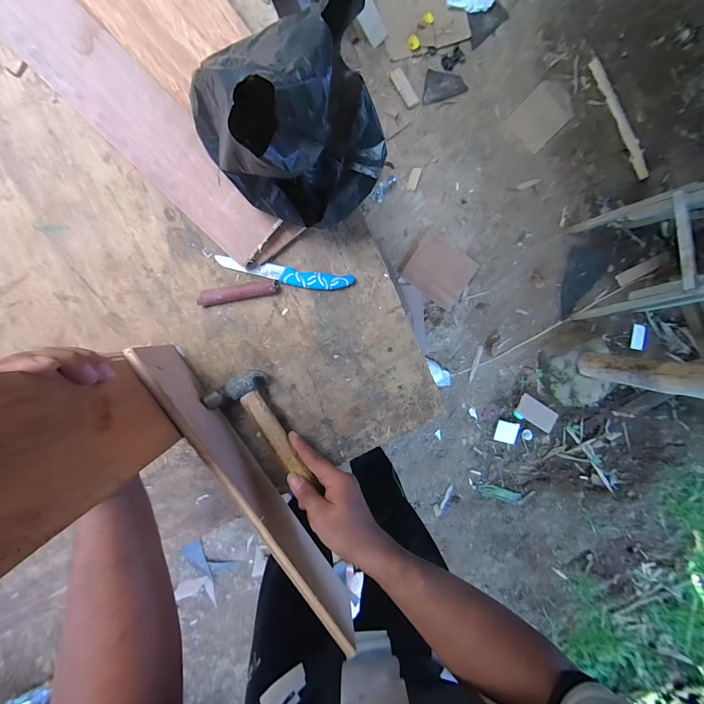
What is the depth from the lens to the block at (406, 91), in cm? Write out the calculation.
Edge pixels: (393, 70), (415, 107)
Real size across the view ≈ 16.3 cm
Apparent size = √((415 − 393)² + (107 − 70)²) = 43 px
Focal length ≈ 310 px
Depth = focal length × real size ÷ apparent size = 310 × 16.3 ÷ 43 = 117.5 cm
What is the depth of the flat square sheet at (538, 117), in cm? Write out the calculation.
Edge pixels: (566, 88), (517, 140)
Real size across the view ≈ 27.9 cm
Apparent size = √((566 − 517)² + (140 − 88)²) = 71 px
Depth = focal length × real size ÷ apparent size = 310 × 27.9 ÷ 71 = 121.8 cm
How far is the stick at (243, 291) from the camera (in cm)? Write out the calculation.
Edge pixels: (197, 300), (279, 284)
Real size across the view ≈ 11.2 cm
Apparent size = √((279 − 197)² + (300 − 284)²) = 84 px
Depth = focal length × real size ÷ apparent size = 310 × 11.2 ÷ 84 = 41.3 cm
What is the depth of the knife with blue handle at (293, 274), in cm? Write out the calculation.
Edge pixels: (217, 262), (355, 283)
Real size across the view ≈ 19.2 cm
Apparent size = √((355 − 217)² + (283 − 262)²) = 140 px
Depth = focal length × real size ÷ apparent size = 310 × 19.2 ÷ 140 = 42.5 cm
